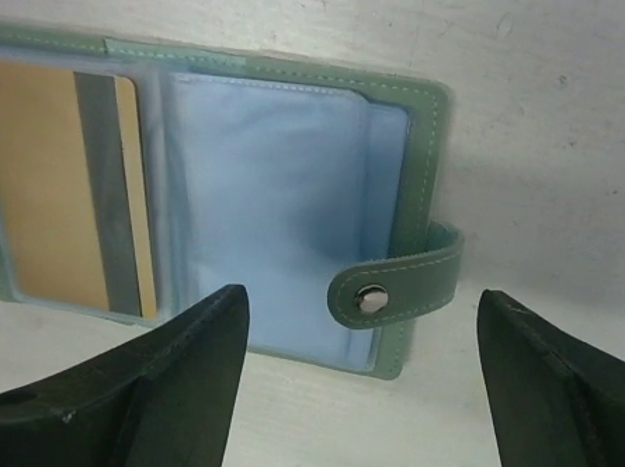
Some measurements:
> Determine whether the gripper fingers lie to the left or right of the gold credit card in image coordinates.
Right
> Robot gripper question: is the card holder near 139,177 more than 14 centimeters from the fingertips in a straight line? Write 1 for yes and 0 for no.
0
